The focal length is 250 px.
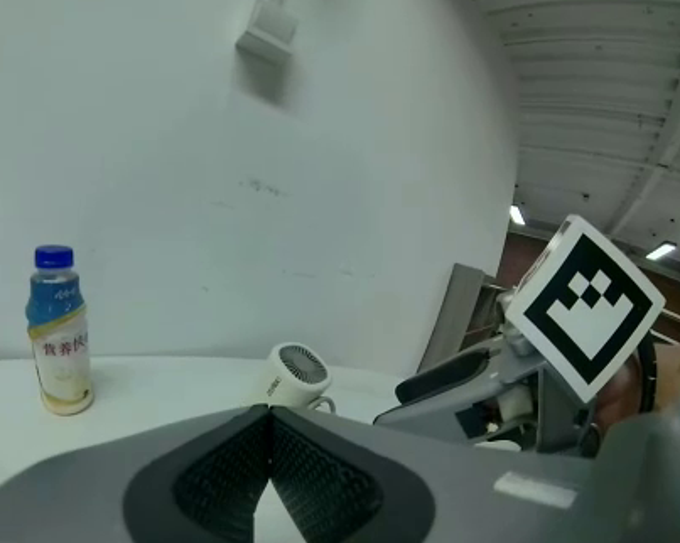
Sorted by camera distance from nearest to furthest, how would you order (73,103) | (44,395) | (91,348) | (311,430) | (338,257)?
1. (311,430)
2. (44,395)
3. (73,103)
4. (91,348)
5. (338,257)

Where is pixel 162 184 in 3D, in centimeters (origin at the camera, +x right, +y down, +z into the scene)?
(-25.2, -13.5, 30.5)

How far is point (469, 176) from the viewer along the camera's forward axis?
43.12 inches

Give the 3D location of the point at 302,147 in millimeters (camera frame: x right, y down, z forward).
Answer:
(-62, -240, 467)

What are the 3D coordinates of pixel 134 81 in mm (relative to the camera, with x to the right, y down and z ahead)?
(-265, -280, 235)

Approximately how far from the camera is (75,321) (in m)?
0.166

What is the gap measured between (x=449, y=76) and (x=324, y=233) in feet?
2.737

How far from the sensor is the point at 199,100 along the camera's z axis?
0.312 meters

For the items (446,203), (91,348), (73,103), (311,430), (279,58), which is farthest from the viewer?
(446,203)

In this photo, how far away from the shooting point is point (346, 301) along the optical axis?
26.38 inches

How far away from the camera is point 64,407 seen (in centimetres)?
15.5

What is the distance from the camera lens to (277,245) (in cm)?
47.8

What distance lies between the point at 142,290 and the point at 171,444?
0.362 metres

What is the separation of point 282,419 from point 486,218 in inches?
62.49

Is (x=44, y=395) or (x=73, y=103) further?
(x=73, y=103)

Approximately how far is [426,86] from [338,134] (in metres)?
0.453

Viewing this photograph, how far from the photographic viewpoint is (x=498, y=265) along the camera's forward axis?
186.8cm

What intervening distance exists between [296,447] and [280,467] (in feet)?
0.064

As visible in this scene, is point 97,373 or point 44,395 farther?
point 97,373

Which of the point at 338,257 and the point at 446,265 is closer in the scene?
the point at 338,257

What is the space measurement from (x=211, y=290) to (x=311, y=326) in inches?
10.61

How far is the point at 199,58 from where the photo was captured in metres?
0.291

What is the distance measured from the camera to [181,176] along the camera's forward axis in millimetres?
322
